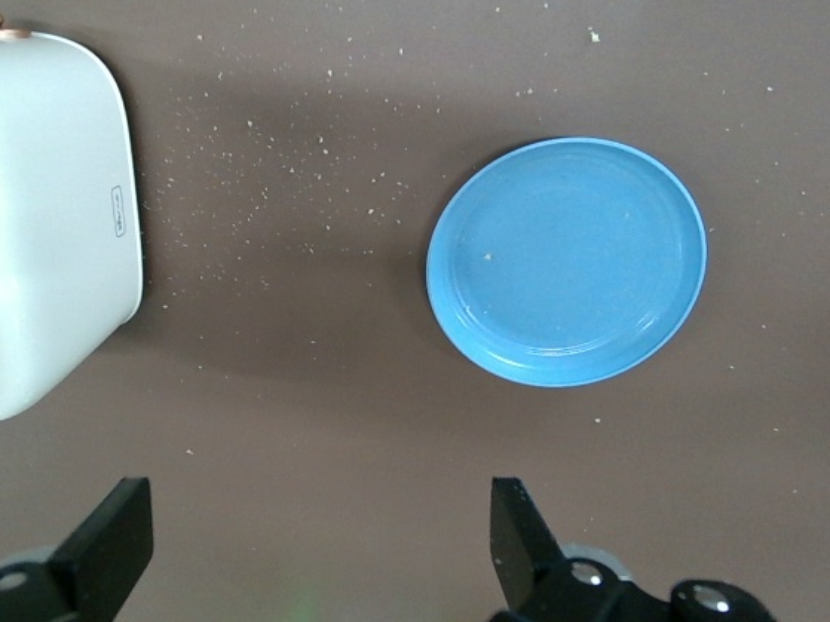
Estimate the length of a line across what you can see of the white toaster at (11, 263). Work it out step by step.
Actual size: about 24.1 cm
Edge pixels: (9, 30), (13, 414)
Size in the image = sqrt((13 - 9)^2 + (414 - 30)^2) = 384 px
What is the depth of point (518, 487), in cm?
14.4
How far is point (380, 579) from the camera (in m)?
0.602
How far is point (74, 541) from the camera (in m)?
0.117
